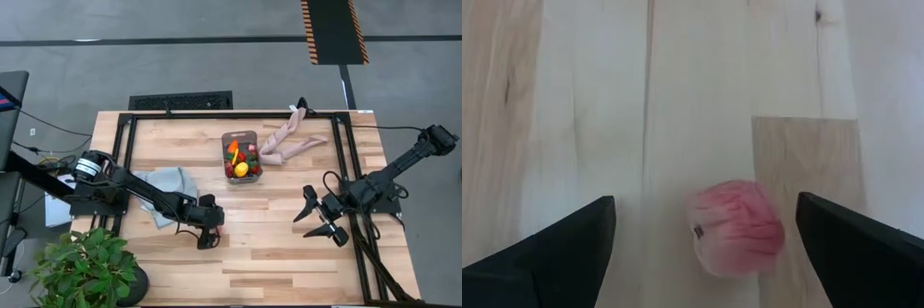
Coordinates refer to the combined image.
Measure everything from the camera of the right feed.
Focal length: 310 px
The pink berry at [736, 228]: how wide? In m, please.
0.028 metres
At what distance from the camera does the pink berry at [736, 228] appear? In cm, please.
9.4 centimetres
